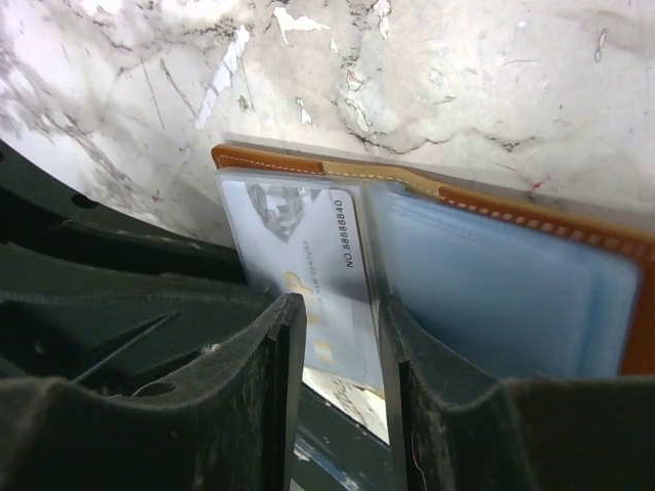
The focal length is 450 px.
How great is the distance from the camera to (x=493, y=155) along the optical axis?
0.10 metres

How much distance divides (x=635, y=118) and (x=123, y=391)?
191 millimetres

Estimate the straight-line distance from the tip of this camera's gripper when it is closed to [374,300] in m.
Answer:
0.01

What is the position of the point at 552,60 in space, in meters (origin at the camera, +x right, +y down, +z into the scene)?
(0.045, -0.037, 0.085)

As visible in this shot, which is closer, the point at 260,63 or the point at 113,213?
the point at 260,63

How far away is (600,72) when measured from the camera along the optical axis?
0.08m

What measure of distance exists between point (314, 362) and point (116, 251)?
90 millimetres

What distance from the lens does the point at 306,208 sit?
148mm

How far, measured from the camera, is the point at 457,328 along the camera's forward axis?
0.415 feet

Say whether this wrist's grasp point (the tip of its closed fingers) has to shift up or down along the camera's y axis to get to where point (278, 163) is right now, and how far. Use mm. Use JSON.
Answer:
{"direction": "up", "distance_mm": 49}

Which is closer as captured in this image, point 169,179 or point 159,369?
point 159,369

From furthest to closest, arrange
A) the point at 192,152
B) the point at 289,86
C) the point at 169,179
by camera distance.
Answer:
the point at 169,179, the point at 192,152, the point at 289,86

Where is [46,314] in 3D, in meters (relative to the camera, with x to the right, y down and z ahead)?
(-0.097, 0.024, 0.159)

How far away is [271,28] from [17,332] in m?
0.13

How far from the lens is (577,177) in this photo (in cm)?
9.2

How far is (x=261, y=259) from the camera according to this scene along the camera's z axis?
176mm

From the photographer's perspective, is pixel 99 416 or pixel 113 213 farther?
pixel 113 213

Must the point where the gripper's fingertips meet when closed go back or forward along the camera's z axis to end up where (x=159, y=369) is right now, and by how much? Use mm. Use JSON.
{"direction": "forward", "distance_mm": 32}

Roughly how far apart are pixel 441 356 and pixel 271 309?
0.183 feet

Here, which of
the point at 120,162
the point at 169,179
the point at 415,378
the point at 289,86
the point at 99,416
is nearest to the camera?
the point at 99,416

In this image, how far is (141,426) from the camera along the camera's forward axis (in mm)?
45

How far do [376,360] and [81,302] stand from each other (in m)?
0.10

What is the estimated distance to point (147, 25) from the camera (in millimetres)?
177

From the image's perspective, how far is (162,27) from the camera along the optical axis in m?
0.17

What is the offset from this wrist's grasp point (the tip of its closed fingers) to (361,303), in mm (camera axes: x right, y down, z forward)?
(7, 0, 5)

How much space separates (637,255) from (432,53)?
0.207 feet

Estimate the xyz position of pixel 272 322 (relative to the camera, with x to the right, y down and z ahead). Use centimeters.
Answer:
(-1.4, 2.0, 11.5)
